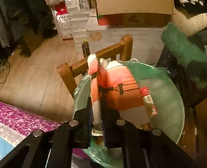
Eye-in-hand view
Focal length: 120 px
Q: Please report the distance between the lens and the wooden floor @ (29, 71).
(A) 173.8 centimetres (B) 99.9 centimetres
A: (B)
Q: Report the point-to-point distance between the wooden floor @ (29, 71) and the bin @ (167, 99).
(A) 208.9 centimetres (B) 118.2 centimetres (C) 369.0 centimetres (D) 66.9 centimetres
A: (B)
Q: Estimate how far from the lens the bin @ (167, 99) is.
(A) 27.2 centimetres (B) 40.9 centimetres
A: (A)
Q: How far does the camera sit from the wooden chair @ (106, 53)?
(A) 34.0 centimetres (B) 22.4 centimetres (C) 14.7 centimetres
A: (A)
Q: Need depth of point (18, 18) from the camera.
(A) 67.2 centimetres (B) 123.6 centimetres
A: (A)
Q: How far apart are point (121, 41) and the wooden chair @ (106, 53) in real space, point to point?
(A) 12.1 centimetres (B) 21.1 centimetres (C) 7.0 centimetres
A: (C)
